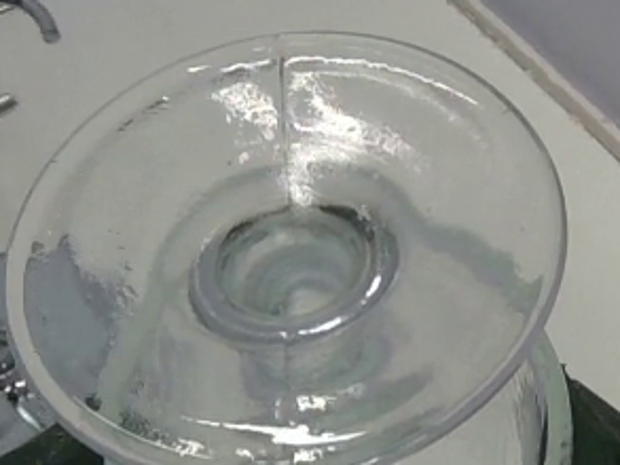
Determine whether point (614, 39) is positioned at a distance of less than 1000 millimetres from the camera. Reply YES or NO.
YES.

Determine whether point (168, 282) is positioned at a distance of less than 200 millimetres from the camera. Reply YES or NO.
YES.

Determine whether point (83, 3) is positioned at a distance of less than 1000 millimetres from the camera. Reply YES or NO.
YES.

